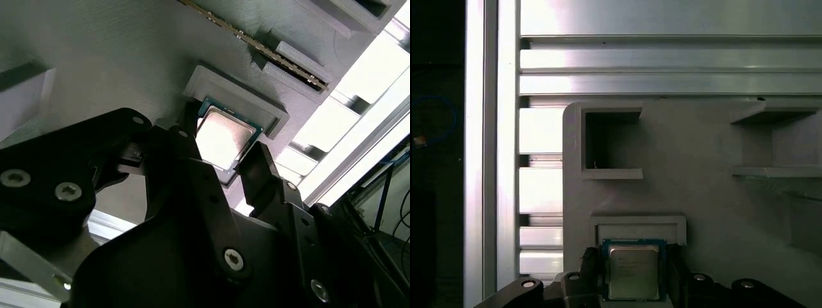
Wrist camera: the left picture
distance camera to the memory module at pixel x=269, y=54	11.0 centimetres
distance camera to the spot at x=29, y=19	12.5 centimetres
distance camera to the cpu at pixel x=221, y=136	14.4 centimetres
distance camera to the spot at x=89, y=37	12.9 centimetres
distance camera to the spot at x=255, y=74	13.9 centimetres
